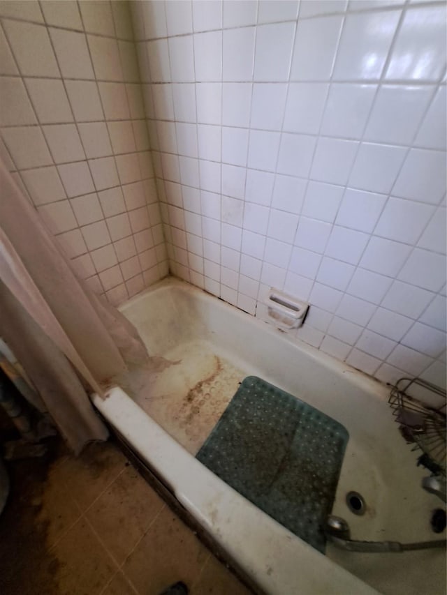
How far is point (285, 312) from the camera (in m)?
1.061
